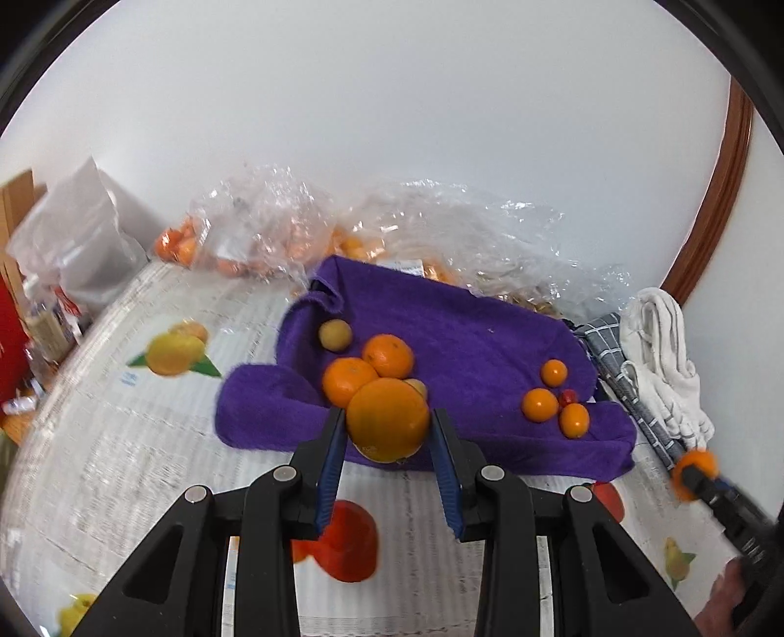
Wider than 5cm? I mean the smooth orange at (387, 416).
No.
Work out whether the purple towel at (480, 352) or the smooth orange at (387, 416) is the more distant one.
the purple towel
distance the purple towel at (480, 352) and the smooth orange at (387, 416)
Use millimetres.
Estimated: 233mm.
